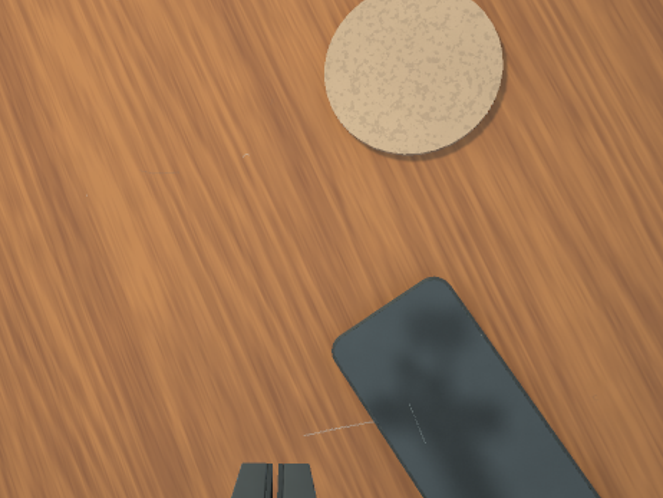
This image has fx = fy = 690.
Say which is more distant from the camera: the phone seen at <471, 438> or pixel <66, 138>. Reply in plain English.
Depth comparison of the phone seen at <471, 438> and pixel <66, 138>: the farther is pixel <66, 138>.
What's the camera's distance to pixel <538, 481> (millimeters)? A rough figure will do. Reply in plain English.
The estimated depth of pixel <538, 481> from the camera is 355 mm.
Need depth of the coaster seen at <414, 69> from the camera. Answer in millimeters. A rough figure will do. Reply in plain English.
The camera sees the coaster seen at <414, 69> at a depth of 393 mm.
